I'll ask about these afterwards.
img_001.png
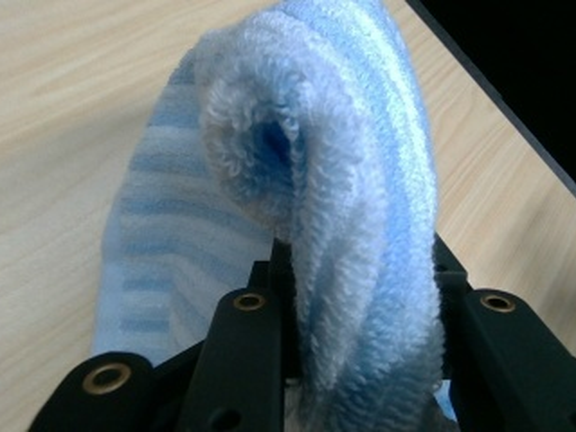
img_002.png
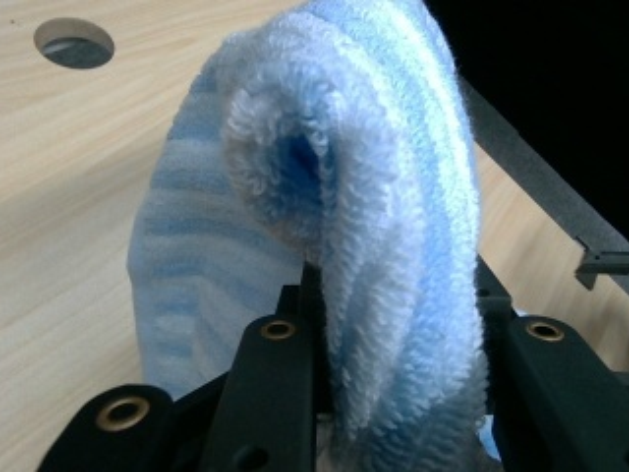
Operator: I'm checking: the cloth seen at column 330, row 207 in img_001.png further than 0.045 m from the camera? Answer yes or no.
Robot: yes
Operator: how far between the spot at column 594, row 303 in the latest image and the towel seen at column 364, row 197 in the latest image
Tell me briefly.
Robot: It's about 0.424 m.
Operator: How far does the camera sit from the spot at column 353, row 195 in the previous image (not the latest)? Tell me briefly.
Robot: Its depth is about 0.067 m.
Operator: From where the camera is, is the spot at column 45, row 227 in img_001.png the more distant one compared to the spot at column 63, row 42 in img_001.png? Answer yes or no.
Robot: no
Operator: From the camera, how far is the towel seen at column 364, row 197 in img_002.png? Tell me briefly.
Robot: Close to 0.067 m.
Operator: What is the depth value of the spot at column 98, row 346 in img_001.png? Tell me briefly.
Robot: Roughly 0.182 m.
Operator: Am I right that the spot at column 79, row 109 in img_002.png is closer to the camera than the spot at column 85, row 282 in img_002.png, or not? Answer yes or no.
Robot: no
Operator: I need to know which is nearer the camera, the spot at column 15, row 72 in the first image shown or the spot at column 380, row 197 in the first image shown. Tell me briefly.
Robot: The spot at column 380, row 197 in the first image shown is the nearer one.
